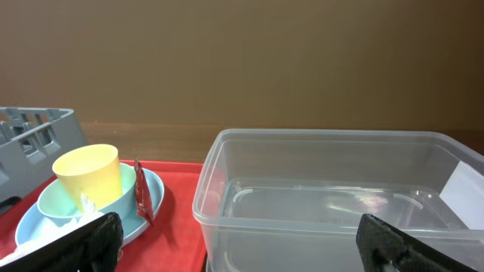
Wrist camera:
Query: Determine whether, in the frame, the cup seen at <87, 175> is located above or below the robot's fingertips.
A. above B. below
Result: A
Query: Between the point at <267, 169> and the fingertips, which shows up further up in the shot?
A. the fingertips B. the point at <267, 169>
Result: B
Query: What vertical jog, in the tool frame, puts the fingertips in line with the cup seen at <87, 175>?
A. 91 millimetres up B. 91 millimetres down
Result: B
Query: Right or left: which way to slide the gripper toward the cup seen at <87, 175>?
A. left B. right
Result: A
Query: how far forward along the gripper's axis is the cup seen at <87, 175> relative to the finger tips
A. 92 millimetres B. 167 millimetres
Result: B
